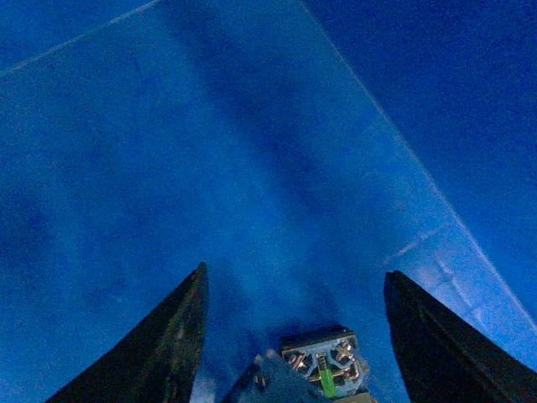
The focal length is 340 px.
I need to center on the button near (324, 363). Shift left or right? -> Right
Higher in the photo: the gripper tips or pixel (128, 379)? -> The gripper tips
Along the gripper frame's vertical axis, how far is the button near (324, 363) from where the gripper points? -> 6.3cm down
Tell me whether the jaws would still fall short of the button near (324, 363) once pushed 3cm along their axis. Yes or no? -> No
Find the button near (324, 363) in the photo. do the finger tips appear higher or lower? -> Higher
